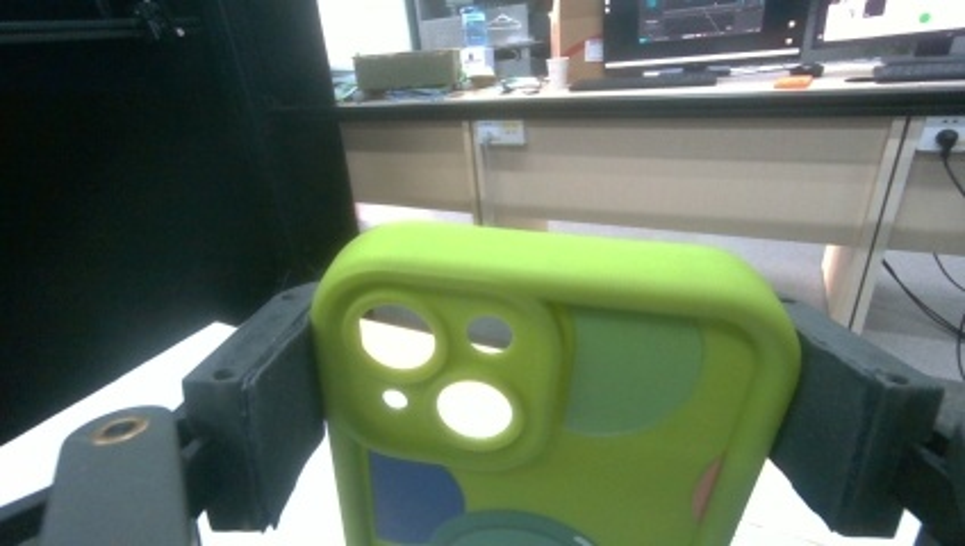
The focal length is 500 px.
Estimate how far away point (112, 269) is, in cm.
114.0
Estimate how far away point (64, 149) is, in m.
1.044
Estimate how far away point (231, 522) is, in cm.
7.3
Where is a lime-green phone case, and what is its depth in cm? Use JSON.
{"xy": [561, 417], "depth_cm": 8.4}
